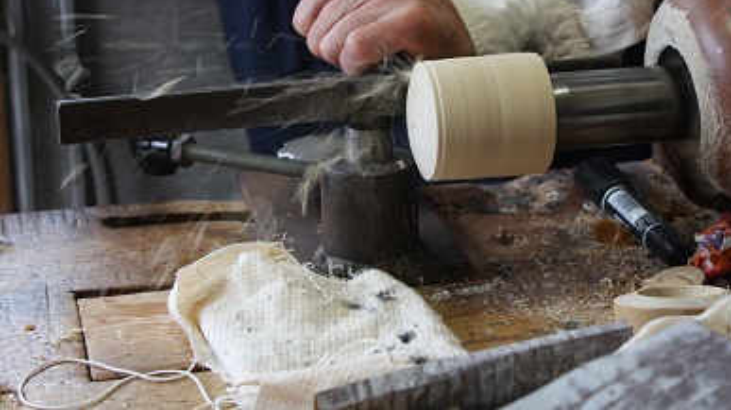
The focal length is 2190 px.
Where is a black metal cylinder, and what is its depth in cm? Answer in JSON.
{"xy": [620, 106], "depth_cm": 139.0}
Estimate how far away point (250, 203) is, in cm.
151.9
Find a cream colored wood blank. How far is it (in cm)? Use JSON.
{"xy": [480, 118], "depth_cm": 133.6}
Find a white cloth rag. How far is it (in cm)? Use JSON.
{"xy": [301, 325], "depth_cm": 129.2}
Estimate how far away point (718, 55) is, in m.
1.347
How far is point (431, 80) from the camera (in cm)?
133.3
